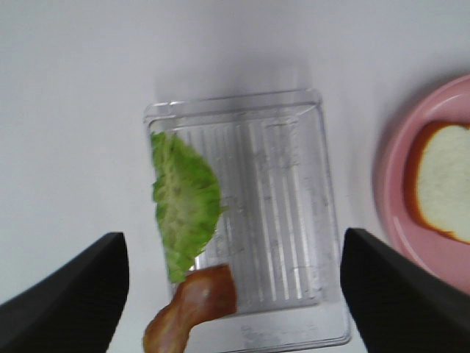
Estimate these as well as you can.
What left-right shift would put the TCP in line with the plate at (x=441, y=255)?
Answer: Looks like 188 mm right.
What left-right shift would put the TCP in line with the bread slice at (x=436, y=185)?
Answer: Looks like 170 mm right.
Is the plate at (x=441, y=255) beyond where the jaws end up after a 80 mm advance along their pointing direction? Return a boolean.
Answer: True
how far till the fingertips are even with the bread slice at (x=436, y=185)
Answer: 170 mm along the approach axis.
